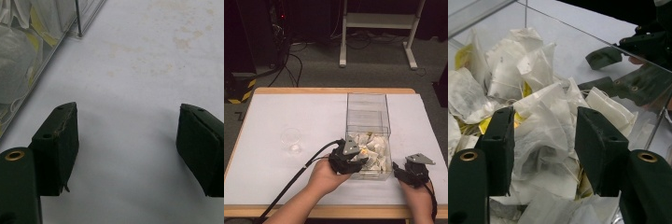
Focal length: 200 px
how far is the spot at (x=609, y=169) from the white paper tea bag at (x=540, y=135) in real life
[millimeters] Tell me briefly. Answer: 50 mm
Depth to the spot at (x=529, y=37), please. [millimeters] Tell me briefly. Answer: Roughly 182 mm from the viewpoint.
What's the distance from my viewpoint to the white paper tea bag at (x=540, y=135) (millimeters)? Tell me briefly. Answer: 117 mm, roughly.
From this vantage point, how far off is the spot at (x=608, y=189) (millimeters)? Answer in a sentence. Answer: That's 80 mm.
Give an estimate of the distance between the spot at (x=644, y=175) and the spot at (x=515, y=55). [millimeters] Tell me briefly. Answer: Approximately 142 mm.
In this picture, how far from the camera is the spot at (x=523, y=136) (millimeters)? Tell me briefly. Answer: Approximately 122 mm.
